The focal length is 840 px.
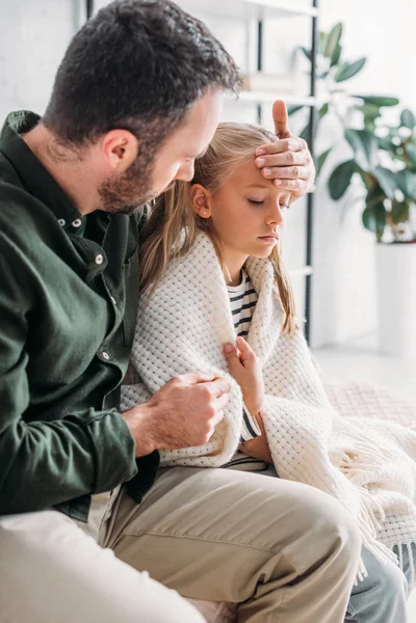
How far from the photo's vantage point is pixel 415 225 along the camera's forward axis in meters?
4.27

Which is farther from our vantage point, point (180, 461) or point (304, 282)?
point (304, 282)

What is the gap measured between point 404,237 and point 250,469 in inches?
114

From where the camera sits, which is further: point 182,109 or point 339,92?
point 339,92

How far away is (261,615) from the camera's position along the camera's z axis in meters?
1.32

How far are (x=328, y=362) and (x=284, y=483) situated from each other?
2.75 m

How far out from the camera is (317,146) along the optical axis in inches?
171

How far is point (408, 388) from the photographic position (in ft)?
11.7

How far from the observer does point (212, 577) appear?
133 centimetres

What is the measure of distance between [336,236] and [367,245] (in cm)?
37

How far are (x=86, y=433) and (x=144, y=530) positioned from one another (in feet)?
0.80

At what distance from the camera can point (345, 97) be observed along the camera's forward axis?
4426mm

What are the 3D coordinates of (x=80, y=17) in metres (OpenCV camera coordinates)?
(-0.46, -1.07, 3.04)

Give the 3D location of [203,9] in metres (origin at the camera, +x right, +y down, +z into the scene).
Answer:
(-0.02, -1.24, 3.46)

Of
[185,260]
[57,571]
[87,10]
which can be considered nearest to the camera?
[57,571]

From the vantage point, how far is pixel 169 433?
1323 mm

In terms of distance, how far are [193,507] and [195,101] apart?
2.10 feet

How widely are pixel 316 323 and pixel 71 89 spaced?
3334 mm

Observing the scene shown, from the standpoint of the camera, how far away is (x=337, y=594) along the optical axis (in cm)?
130

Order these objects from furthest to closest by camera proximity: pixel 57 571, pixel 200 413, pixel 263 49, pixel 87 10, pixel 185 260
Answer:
pixel 263 49, pixel 87 10, pixel 185 260, pixel 200 413, pixel 57 571

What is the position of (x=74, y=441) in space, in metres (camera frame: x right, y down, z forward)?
(-0.19, 0.19, 1.20)

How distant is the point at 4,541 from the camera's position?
115 centimetres
